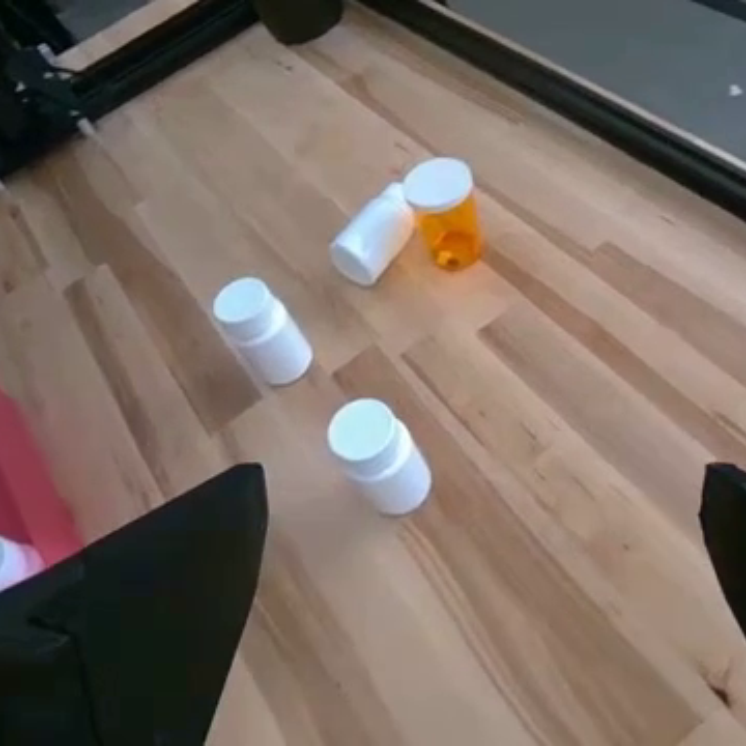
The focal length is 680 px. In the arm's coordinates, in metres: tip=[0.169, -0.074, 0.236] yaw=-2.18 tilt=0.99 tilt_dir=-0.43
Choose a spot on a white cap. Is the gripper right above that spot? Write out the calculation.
White cap: pixel (440, 179)
Going straight down, the gripper lands at: (599, 712)
Offset right in the picture: about -0.053 m
Offset up in the picture: about 0.303 m
Picture right, in the arm's axes = (cos(yaw), sin(yaw)) = (cos(-2.18), sin(-2.18)) = (-0.572, -0.820)
Picture up, in the arm's axes = (-sin(yaw), cos(yaw)) = (0.820, -0.572)
Move = offset right * picture right + offset up * picture up = -0.053 * (-0.572, -0.820) + 0.303 * (0.820, -0.572) = (0.279, -0.130) m
Goal = tip + move = (0.169, -0.074) + (0.279, -0.130) = (0.448, -0.204) m
Distance to move = sqrt(0.279^2 + (-0.130)^2) = 0.308 m
Lined up (within 0.02 m)? 0.308 >= 0.02, so no
